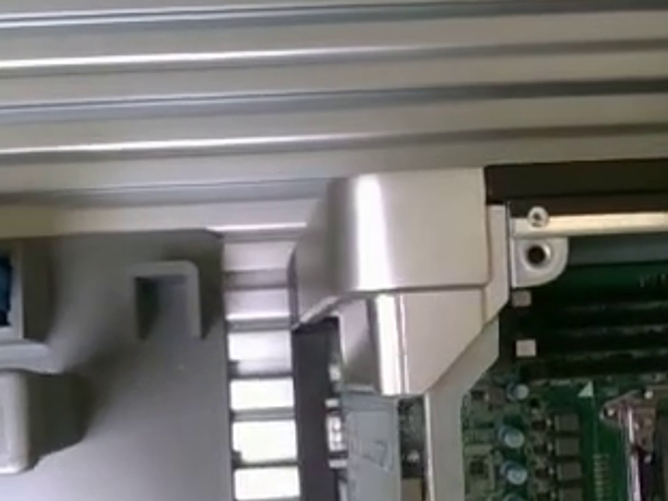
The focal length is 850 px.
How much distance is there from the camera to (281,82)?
15.43 inches

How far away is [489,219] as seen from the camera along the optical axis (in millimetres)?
215

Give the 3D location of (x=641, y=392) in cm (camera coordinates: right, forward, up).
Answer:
(13.2, 37.0, -6.2)

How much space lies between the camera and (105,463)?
350 millimetres

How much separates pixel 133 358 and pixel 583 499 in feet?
0.658

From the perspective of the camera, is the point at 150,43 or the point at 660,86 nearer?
the point at 150,43

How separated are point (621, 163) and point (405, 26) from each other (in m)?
0.204

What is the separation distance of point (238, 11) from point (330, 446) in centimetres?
20.0

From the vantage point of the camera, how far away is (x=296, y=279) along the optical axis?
1.105 feet

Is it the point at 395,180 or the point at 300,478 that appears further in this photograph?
the point at 300,478

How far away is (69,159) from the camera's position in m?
0.375

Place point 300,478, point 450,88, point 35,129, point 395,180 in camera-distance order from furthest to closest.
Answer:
point 450,88 > point 35,129 > point 300,478 > point 395,180

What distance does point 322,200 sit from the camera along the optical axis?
0.225 m

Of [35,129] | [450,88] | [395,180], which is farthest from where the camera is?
[450,88]

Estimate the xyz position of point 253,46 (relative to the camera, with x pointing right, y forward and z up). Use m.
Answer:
(-0.037, 0.393, 0.092)

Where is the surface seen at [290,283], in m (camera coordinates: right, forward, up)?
(-0.020, 0.371, -0.015)

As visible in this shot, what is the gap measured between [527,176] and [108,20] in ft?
0.798

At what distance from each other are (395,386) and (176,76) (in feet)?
0.739

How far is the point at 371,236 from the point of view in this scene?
8.29 inches

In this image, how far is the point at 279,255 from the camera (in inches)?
14.95

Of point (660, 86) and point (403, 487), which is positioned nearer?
point (403, 487)

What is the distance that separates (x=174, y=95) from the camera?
38.5cm

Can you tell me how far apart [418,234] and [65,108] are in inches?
8.97
